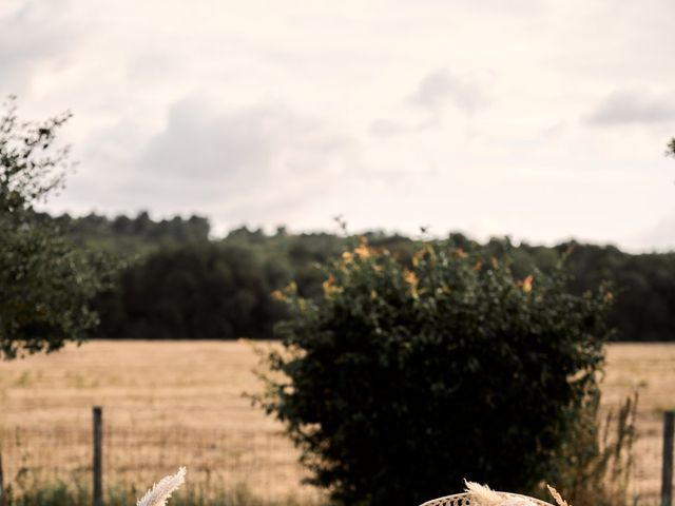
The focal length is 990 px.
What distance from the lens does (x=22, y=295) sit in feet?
32.0

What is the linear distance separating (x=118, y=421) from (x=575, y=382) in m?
19.0

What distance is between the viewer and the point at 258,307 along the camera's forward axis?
66.9 meters

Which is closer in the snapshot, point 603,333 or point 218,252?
point 603,333

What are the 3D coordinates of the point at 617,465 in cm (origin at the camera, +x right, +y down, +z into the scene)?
(305, 231, 1073)

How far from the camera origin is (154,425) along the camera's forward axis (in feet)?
80.0

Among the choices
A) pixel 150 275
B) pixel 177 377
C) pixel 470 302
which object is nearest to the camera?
pixel 470 302

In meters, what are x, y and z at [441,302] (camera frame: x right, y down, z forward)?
(1.00, 0.47, 9.49)

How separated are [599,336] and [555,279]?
2.34ft

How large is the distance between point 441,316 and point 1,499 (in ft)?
16.1

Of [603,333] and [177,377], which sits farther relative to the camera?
[177,377]

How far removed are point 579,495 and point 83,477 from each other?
272 inches

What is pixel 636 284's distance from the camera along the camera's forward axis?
59500 mm

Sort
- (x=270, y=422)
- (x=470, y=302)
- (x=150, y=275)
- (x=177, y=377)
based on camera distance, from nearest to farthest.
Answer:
(x=470, y=302)
(x=270, y=422)
(x=177, y=377)
(x=150, y=275)

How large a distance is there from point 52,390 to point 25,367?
10.9m

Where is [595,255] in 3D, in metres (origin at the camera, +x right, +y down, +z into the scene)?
(14.32, 0.15, 54.69)

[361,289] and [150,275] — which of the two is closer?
[361,289]

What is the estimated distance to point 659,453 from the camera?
19062 mm

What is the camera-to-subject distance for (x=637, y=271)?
60.7 m

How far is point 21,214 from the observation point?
9.90 metres

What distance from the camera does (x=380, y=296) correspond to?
959 cm

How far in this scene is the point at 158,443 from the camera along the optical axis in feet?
67.9

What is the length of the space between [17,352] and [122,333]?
58.2 metres
